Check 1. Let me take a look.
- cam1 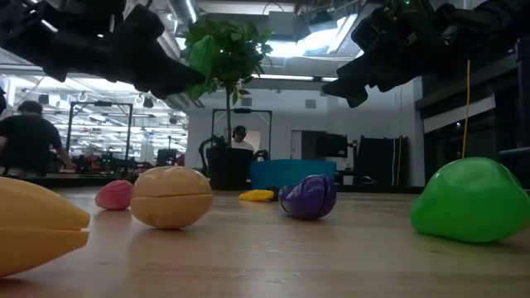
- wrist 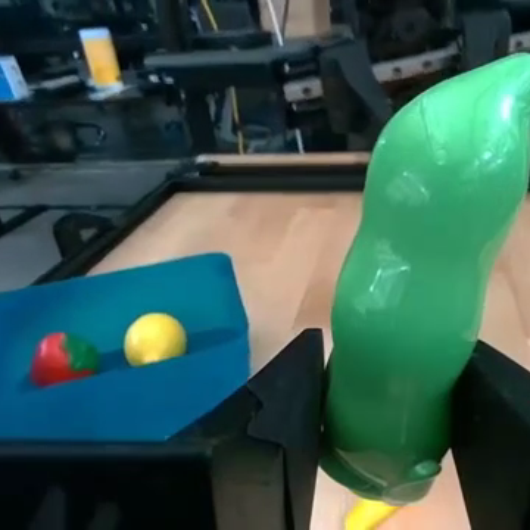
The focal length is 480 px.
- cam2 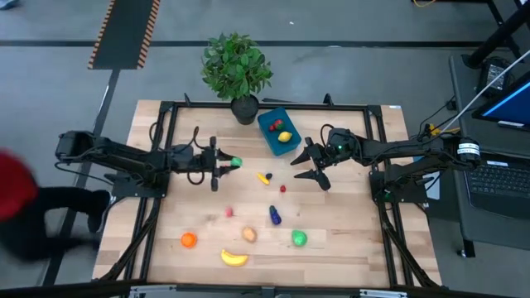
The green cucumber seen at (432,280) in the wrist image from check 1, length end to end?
about 8.3 cm

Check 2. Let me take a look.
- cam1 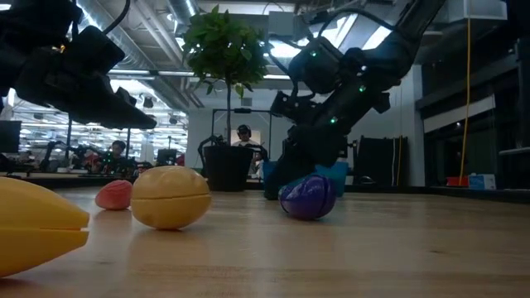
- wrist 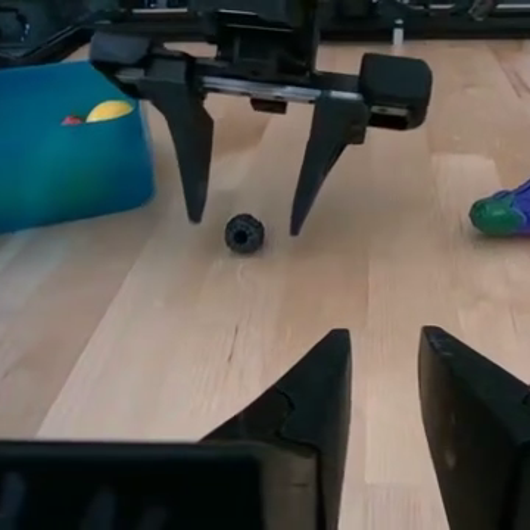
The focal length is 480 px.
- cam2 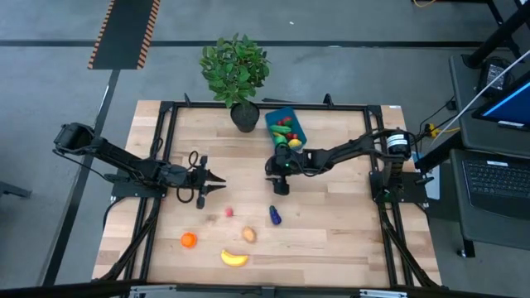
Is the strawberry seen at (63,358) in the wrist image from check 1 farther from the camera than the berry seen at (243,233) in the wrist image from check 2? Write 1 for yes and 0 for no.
1

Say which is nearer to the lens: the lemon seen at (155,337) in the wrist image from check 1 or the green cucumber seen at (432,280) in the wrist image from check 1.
the green cucumber

